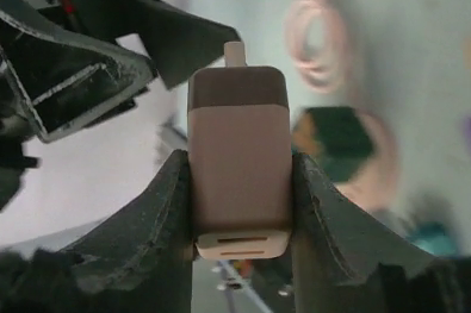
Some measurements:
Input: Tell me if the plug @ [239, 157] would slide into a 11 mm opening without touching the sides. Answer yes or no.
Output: no
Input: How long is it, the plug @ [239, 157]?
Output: Roughly 6 cm at its longest.
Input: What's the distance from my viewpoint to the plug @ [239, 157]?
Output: Looks like 13 cm.
